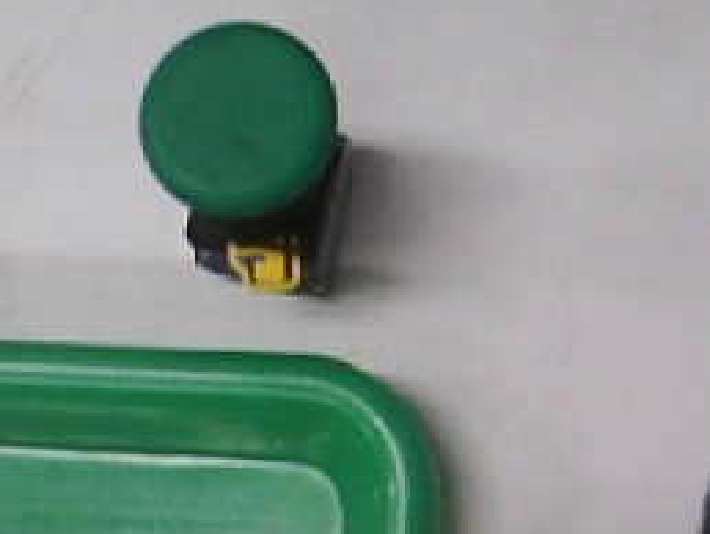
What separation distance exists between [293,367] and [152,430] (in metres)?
0.039

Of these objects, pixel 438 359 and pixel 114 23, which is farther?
pixel 114 23

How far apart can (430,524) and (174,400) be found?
62 millimetres

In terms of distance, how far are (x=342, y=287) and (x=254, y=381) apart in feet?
0.138

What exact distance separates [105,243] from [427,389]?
8.6cm

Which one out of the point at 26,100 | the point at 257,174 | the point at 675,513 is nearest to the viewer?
the point at 257,174

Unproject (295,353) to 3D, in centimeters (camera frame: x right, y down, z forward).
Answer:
(-1.3, 1.9, 29.5)

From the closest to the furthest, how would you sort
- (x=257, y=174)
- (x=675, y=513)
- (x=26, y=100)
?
1. (x=257, y=174)
2. (x=675, y=513)
3. (x=26, y=100)

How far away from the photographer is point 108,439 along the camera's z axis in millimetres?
313

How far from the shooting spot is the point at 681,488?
31.0 centimetres

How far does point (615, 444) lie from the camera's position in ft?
1.027

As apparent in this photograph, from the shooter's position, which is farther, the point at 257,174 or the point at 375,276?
the point at 375,276

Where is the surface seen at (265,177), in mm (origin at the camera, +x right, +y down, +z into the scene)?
(-17, -17, 254)

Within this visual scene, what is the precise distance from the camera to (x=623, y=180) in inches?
12.96

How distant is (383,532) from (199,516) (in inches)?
1.91

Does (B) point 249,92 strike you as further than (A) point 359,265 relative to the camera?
No

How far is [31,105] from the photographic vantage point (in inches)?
13.48

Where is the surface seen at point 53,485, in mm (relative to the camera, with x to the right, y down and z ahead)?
(-70, 51, 315)

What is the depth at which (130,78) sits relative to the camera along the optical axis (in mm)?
343

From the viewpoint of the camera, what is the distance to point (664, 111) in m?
0.333

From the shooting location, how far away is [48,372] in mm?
296

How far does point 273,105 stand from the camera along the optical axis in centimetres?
25.7

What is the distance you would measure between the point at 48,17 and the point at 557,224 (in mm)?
141
